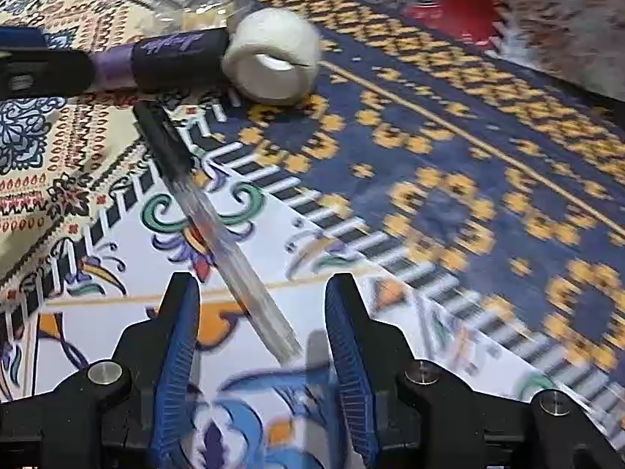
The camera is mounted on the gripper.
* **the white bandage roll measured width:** 3.6 centimetres
